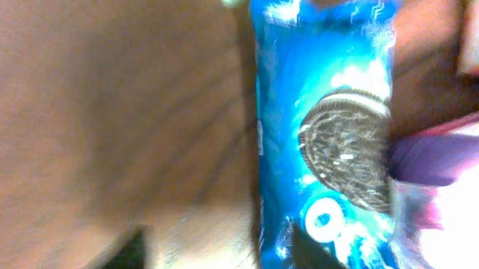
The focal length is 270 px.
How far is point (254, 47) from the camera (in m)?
0.13
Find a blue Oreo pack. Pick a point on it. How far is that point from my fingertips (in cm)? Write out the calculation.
Where the fingertips would meet: at (210, 246), depth ≈ 9.5 cm
Blue Oreo pack: at (325, 46), depth ≈ 11.1 cm
Ahead = object depth - fingertip depth = 11.1 - 9.5 = 1.6 cm
Right of the fingertips ≈ 4.7 cm
Down from the fingertips ≈ -7.7 cm
Distance = √(ahead² + right² + down²) = √(1.6² + 4.7² + (-7.7)²) = 9.2 cm
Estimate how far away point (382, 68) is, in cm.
11.5
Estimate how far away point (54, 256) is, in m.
0.12
